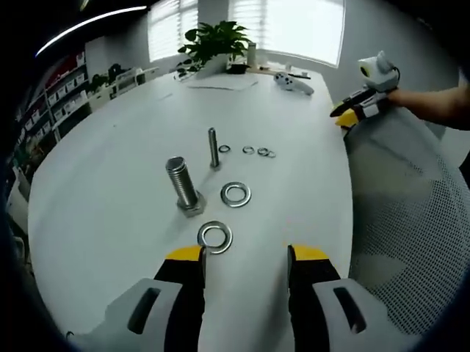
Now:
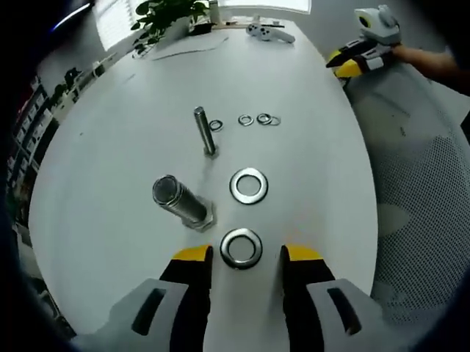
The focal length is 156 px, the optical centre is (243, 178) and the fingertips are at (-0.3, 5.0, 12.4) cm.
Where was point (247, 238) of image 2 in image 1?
[222, 230]
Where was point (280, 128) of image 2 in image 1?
[275, 160]
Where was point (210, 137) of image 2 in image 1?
[216, 153]
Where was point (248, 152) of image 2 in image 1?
[243, 172]
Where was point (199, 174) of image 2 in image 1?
[200, 180]
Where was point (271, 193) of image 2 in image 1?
[253, 203]
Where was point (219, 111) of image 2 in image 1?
[230, 139]
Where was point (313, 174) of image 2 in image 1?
[292, 197]
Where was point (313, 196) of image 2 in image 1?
[288, 213]
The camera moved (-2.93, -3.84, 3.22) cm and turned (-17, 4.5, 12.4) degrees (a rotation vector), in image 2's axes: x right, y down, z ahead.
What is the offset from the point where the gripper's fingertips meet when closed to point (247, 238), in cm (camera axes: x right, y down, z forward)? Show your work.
Same point in image 1: (222, 230)
Lens distortion: small
With the camera's turn undone = (222, 230) rotated by (17, -4.5, -12.4) degrees = (217, 187)
Shift in y = 187 − 238 = -51 px
Pixels from centre = 187 − 178 = 9 px
Depth = (focal length × move down − pixels from centre × move ahead) ÷ shift = (156 × (-3.84) − 9 × 3.22) ÷ (-51) = (-599.04 − 28.98) ÷ (-51) = -628.02 ÷ (-51) = 12.3 cm
Right of the camera ≈ 0.3 cm
Down from the camera ≈ 5.0 cm
Offset = (right, down, depth) − fingertips = (0.3, 5.0, 12.3) − (-0.3, 5.0, 12.4) = (0.6, 0.0, -0.1) cm
Would closing now pinch that exact spot? yes
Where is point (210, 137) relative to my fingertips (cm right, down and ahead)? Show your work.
Same point in image 1: (216, 153)
Lens distortion: too large to triangulate
Depth by eye ≈ 13.4 cm
Right of the camera ≈ -3.0 cm
Down from the camera ≈ -3.7 cm
Offset = (right, down, depth) − fingertips = (-3.0, -3.7, 13.4) − (-0.3, 5.0, 12.4) = (-2.7, -8.7, 1.0) cm
Would closing now pinch that exact spot? no
